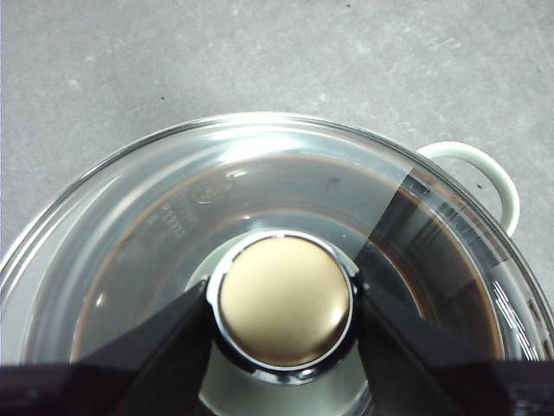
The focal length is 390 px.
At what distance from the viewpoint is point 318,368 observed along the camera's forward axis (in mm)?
106

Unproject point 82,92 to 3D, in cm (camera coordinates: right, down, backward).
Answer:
(-19.6, -11.4, -38.6)

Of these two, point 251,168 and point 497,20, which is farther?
point 497,20

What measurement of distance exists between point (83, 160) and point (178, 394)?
12.60 inches

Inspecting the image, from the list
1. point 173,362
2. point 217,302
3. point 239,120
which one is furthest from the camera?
point 239,120

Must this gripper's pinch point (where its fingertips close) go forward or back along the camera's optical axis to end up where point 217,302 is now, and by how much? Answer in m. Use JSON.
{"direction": "back", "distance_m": 0.019}

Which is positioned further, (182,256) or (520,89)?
(520,89)

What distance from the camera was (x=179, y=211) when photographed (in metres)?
0.183

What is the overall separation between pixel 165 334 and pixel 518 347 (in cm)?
15.7

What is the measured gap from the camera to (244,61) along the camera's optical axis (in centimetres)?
40.0

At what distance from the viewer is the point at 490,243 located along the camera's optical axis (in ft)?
0.603

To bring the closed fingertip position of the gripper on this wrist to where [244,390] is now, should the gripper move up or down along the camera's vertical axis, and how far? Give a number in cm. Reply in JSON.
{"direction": "down", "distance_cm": 2.9}

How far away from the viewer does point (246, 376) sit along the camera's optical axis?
121 millimetres

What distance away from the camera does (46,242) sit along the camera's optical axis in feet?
0.529

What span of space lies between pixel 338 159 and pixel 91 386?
6.05 inches

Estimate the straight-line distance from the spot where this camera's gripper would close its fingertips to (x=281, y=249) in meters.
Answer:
0.023

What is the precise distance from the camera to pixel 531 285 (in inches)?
7.04

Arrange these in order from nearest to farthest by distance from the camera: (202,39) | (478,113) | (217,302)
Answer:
1. (217,302)
2. (478,113)
3. (202,39)

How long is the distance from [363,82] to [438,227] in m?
0.243

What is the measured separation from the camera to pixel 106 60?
1.312 ft

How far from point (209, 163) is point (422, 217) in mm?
106

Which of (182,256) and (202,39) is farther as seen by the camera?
(202,39)

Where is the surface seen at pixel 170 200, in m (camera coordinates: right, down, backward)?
(-0.052, -0.004, -0.181)

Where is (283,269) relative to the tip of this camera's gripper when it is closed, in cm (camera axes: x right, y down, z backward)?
(0.0, -1.0, 2.0)

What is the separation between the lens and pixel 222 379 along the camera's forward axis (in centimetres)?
12.1

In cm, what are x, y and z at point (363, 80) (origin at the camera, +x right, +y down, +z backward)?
(7.9, -12.8, -39.3)

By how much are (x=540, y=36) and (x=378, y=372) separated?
0.454 metres
